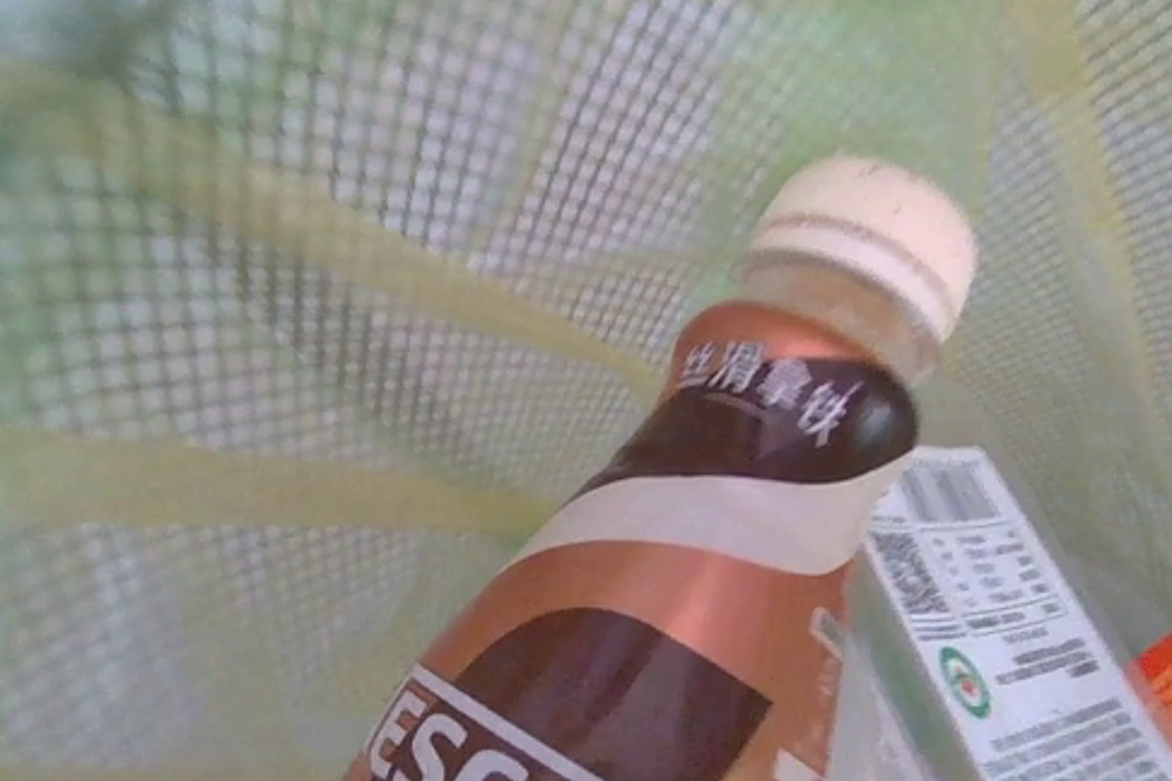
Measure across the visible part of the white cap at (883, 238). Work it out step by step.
Physical size ≈ 2.9 cm
Edges: (780, 191), (971, 278)
Apparent size = √((971 - 780)² + (278 - 191)²) = 210 px
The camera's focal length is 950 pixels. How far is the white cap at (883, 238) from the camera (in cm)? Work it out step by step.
Depth = focal length · physical size / apparent size = 950 · 2.9 / 210 = 13.1 cm
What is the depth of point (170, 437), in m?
0.098
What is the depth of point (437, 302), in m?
0.121
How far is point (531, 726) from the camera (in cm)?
10.0
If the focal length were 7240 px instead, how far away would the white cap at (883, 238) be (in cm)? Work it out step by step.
Depth = focal length · physical size / apparent size = 7240 · 2.9 / 210 = 100.0 cm
